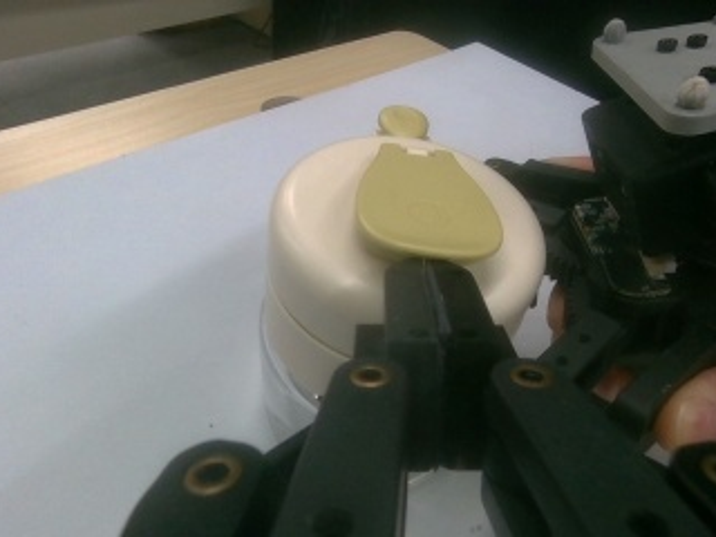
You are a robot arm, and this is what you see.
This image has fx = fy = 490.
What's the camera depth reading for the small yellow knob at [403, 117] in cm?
about 16.9 cm
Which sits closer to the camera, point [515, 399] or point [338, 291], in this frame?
point [515, 399]
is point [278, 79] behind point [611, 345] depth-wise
yes
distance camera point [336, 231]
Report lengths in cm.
about 10.7 cm
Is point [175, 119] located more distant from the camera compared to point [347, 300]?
yes
